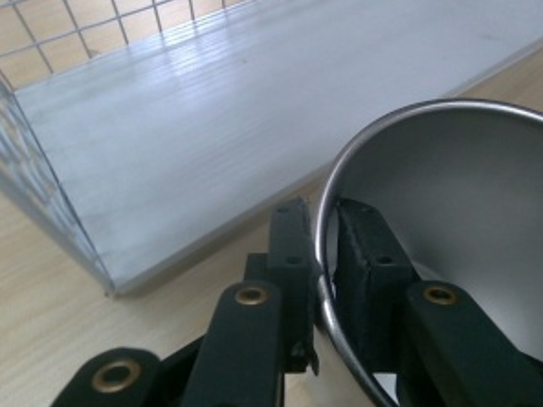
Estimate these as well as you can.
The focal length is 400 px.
- What's the depth to pixel (501, 241)? Answer in meters. Answer in JSON.
- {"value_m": 0.165}
- Tell me the distance from the viewpoint to pixel (35, 376). Answer in meters. Answer in JSON.
- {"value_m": 0.178}
- Work out how far pixel (450, 164) is from the camera's viewpoint. Answer in meters. Answer in JSON.
- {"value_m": 0.161}
- checking depth order, pixel (461, 193) or pixel (94, 314) nearer the camera? Answer in JSON.
- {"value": "pixel (461, 193)"}
- At what distance from the camera does pixel (109, 261) appear? Answer in meters. Answer in JSON.
- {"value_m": 0.190}
- Give the depth of pixel (136, 281) relative to the camera. Answer in meters. Answer in JSON.
- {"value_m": 0.190}
- Let me check the distance from pixel (35, 376) to pixel (450, 164). Answer in meters. Answer in JSON.
- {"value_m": 0.202}
